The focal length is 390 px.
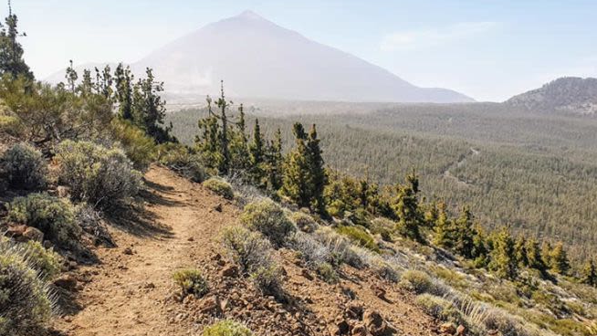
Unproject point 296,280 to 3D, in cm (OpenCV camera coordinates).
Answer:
(-4, 227, 775)

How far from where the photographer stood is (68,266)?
20.4 feet

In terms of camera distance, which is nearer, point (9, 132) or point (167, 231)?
point (167, 231)

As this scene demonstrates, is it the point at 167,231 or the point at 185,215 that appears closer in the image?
the point at 167,231

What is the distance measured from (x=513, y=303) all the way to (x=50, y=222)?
27.5 metres

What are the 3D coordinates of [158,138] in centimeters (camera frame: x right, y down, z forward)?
(-1396, -294, 3885)

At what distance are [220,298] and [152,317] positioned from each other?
0.93m

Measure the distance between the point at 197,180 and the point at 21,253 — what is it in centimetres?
1484

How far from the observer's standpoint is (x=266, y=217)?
10445 millimetres

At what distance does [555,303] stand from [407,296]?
28.6m

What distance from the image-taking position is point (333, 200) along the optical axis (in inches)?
1797

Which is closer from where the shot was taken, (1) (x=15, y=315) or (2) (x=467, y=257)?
(1) (x=15, y=315)

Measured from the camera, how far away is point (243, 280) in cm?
649

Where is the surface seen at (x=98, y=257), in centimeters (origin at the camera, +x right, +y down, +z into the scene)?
(-359, 160, 700)

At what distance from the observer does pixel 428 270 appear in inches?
791

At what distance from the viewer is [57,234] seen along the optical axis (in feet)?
22.0

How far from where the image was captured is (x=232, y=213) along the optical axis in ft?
42.3

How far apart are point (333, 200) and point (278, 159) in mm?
8612

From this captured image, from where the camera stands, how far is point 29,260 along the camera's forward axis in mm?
5216

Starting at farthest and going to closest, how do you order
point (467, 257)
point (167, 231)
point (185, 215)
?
point (467, 257)
point (185, 215)
point (167, 231)

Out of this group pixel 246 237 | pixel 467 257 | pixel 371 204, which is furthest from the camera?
pixel 371 204

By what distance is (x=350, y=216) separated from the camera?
40918 millimetres

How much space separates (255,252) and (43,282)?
11.2 feet
